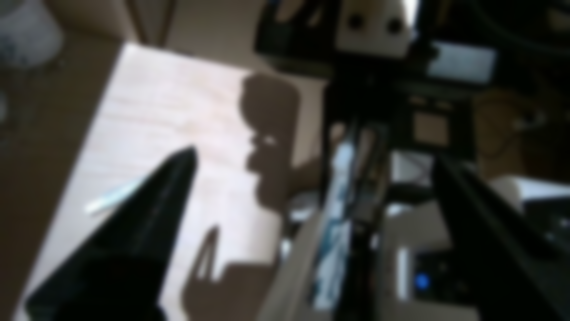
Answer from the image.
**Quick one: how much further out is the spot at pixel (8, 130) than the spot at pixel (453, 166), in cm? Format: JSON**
{"value_cm": 18.0}

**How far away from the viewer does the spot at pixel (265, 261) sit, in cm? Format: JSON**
{"value_cm": 30.0}

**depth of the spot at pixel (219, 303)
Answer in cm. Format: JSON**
{"value_cm": 27.9}

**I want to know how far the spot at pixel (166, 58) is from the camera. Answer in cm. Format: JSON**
{"value_cm": 35.5}

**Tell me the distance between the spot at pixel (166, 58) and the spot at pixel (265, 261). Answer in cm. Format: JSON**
{"value_cm": 24.7}

